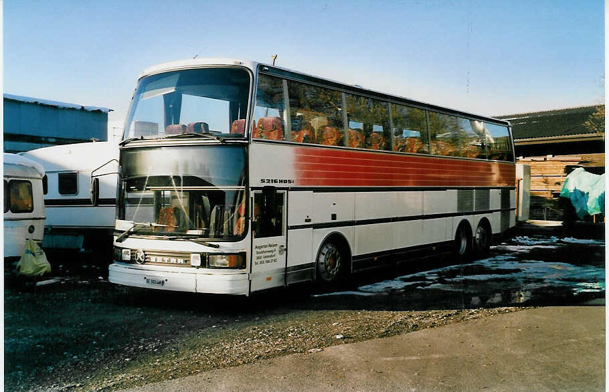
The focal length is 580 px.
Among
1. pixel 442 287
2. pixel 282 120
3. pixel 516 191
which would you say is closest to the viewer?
pixel 282 120

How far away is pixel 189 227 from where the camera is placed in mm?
8180

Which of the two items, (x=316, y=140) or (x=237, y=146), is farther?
(x=316, y=140)

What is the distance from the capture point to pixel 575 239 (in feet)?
61.7

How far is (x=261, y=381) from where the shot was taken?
5.37 m

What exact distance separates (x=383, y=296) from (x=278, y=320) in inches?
93.7

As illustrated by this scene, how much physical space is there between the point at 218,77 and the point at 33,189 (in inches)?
255

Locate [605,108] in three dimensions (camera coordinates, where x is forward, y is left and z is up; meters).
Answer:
(6.04, -3.12, 0.91)

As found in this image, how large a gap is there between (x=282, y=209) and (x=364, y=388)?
13.6 ft

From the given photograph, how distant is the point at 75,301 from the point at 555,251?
12.2 m

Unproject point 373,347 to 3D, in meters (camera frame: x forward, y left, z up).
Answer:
(6.49, -0.77, -1.69)

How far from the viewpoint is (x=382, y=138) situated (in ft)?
36.8

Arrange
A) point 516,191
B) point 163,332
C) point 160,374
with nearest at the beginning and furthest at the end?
1. point 160,374
2. point 163,332
3. point 516,191

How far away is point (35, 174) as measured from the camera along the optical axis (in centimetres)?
1289

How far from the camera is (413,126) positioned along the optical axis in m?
12.2

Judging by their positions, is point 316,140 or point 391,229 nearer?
point 316,140

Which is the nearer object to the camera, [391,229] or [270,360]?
[270,360]

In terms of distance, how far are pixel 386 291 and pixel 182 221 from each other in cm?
386

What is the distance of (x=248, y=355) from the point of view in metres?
6.24

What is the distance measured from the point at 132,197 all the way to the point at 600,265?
34.2 ft

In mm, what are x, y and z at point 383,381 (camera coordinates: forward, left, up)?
(5387, -726, -1716)

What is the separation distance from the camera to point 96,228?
1447cm

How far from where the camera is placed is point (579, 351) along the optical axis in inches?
251
